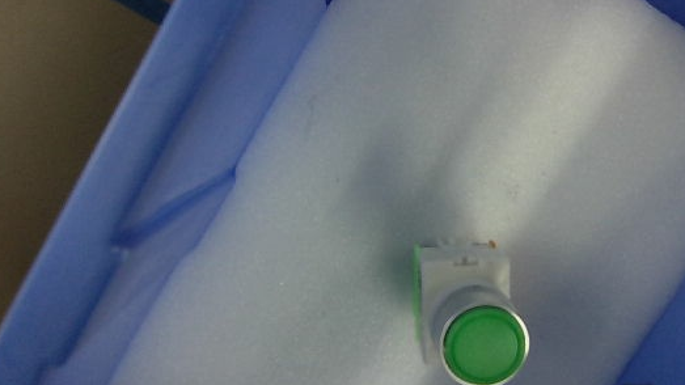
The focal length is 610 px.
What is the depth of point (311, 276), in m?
0.263
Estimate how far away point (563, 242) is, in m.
0.268
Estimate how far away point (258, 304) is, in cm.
26.4
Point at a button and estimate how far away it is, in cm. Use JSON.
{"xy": [470, 326], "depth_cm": 20.0}
